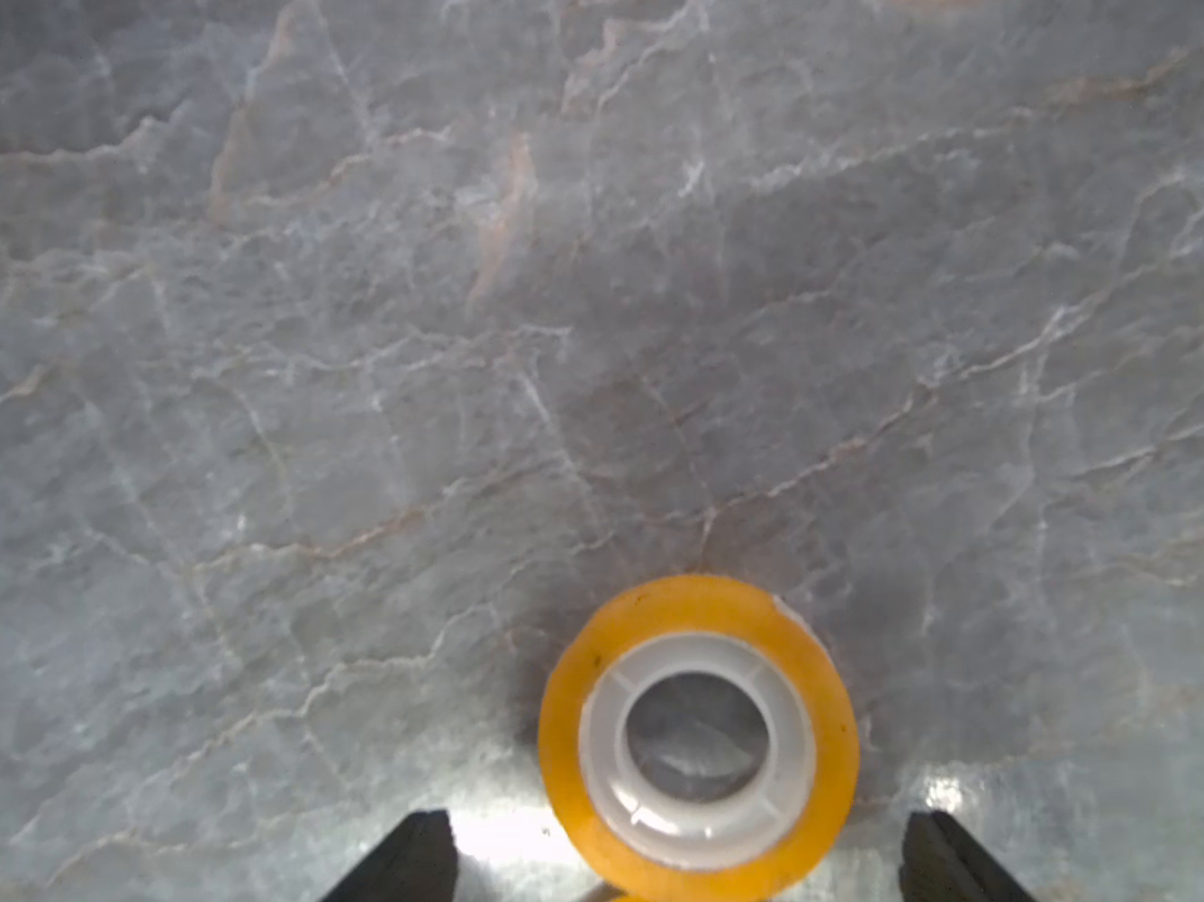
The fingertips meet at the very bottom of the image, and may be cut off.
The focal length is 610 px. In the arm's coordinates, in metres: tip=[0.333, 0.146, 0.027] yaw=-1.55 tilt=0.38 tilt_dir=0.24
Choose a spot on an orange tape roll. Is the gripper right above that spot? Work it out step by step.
Orange tape roll: pixel (706, 857)
Spot straight below the gripper: (681, 794)
Offset right in the picture ≈ 0.005 m
Offset up in the picture ≈ -0.008 m
Picture right, in the arm's axes = (cos(yaw), sin(yaw)) = (cos(-1.55), sin(-1.55)) = (0.021, -1.000)
Picture up, in the arm's axes = (-sin(yaw), cos(yaw)) = (1.000, 0.021)
Move = offset right × picture right + offset up × picture up = 0.005 × (0.021, -1.000) + (-0.008) × (1.000, 0.021) = (-0.008, -0.005) m
Target = tip + move = (0.333, 0.146) + (-0.008, -0.005) = (0.325, 0.141) m
Length of the move = √((-0.008)² + (-0.005)²) = 0.009 m
Lined up (within 0.02 m)? 0.009 < 0.02, so yes
